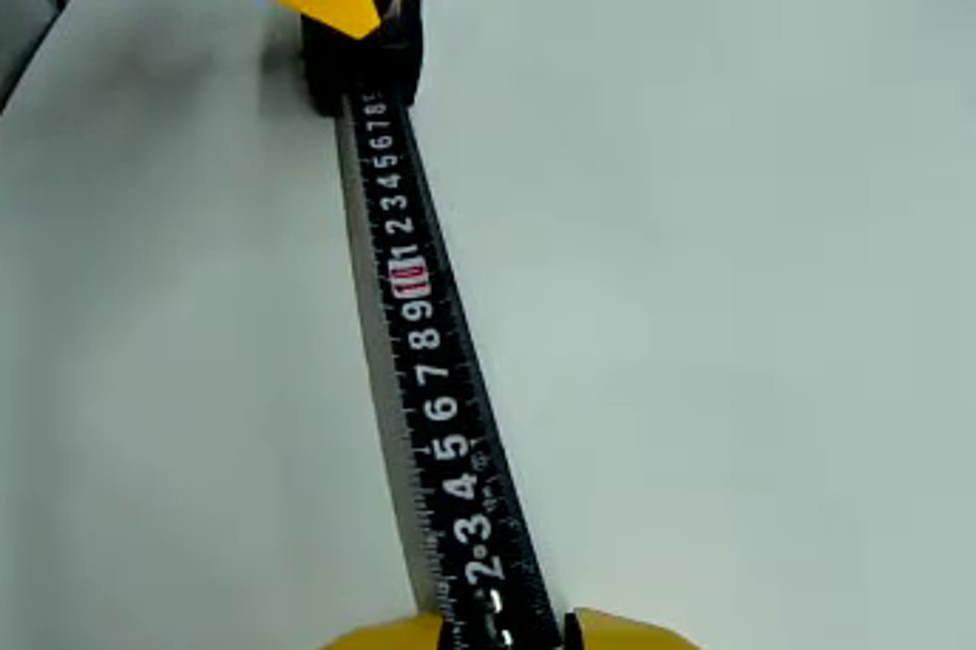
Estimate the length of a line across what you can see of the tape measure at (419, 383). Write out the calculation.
Actual span ≈ 2.8 cm
Endpoints: (374, 397), (478, 366)
Span in pixels = √((478 - 374)² + (397 - 366)²) = 109 px
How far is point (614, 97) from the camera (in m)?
0.234
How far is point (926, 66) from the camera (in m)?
0.318
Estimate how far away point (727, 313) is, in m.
0.182
